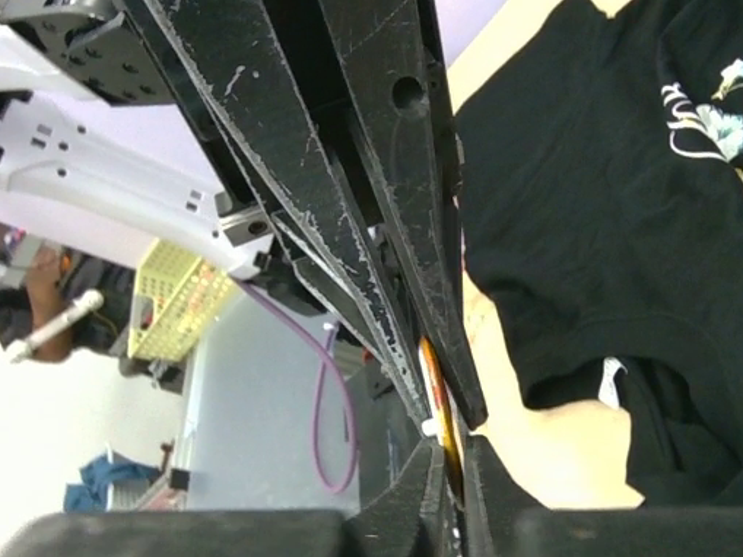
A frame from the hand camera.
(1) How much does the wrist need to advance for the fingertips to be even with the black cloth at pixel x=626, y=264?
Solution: Something like 219 mm.
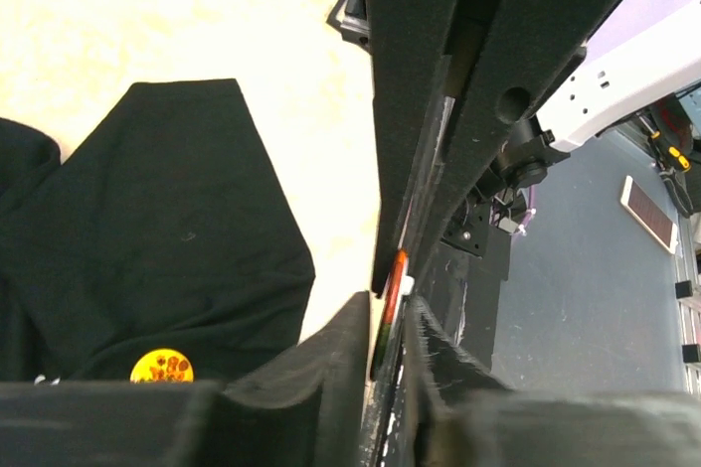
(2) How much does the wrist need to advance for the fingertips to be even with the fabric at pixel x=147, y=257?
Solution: Something like 127 mm.
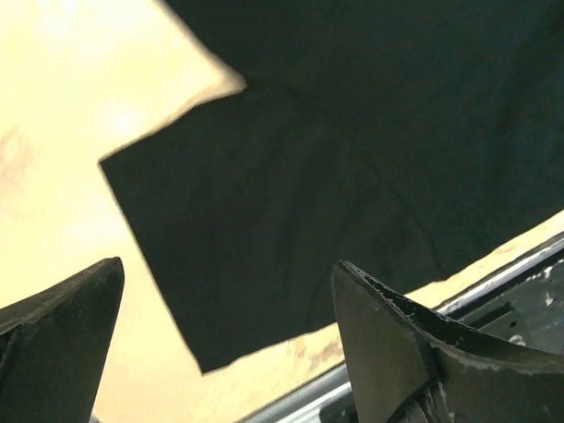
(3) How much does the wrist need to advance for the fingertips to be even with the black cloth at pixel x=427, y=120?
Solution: Something like 136 mm.
